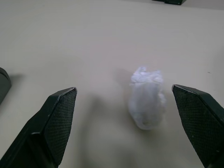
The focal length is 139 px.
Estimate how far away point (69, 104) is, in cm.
8.5
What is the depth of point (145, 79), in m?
0.118
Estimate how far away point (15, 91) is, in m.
0.147
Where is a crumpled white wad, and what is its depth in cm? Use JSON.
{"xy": [146, 101], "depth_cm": 11.3}
